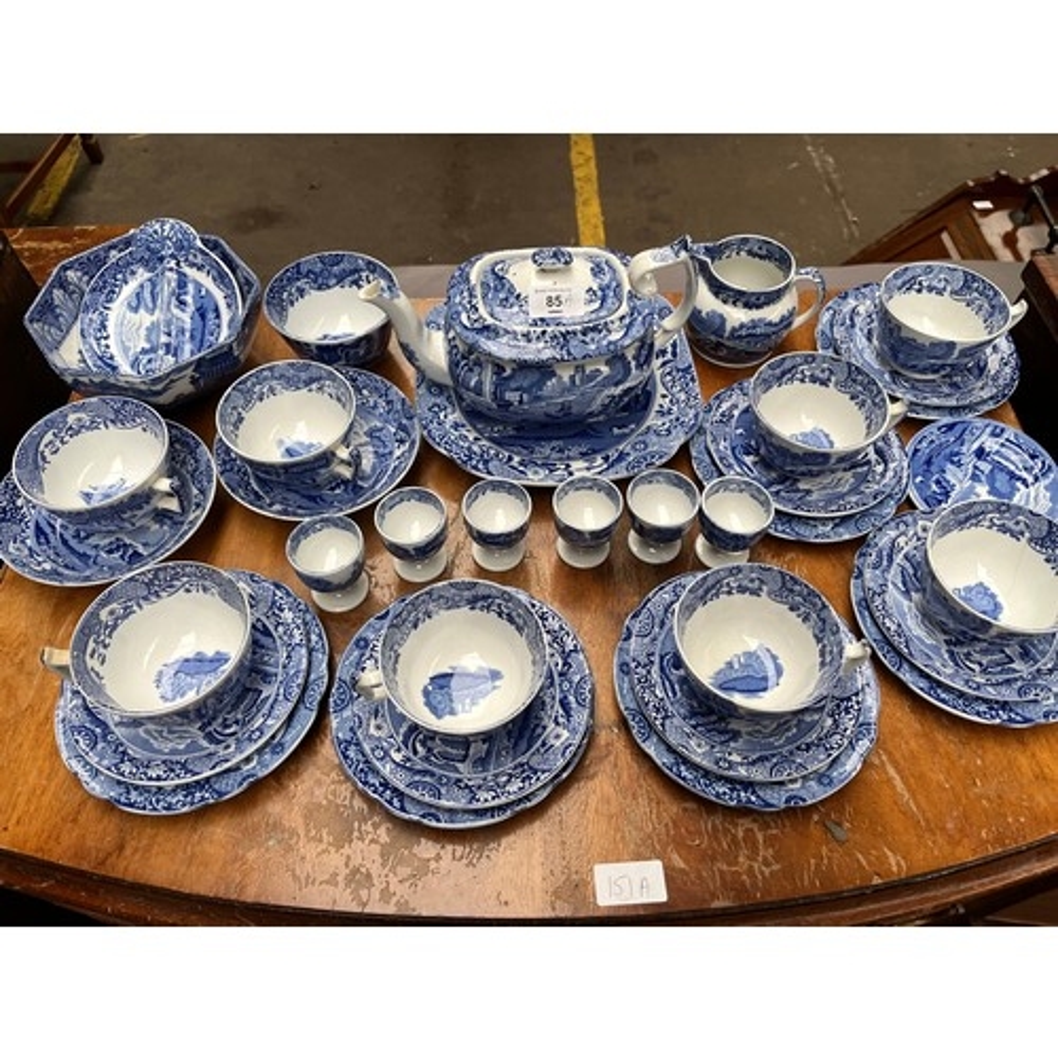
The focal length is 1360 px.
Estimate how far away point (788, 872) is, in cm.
77.0
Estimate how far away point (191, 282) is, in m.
1.01
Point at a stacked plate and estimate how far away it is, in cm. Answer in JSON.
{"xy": [219, 739], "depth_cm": 79.5}
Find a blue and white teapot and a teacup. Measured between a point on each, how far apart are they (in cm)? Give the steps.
Blue and white teapot: pixel (546, 331), depth: about 87.1 cm
Teacup: pixel (161, 644), depth: about 84.5 cm
Difference in the image plane: about 31.2 cm
Depth difference = 87.1 - 84.5 = 2.6 cm
Total distance = sqrt(difference in the image plane^2 + depth difference^2) = sqrt(31.2^2 + 2.6^2) = 31.3 cm
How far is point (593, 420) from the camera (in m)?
0.92
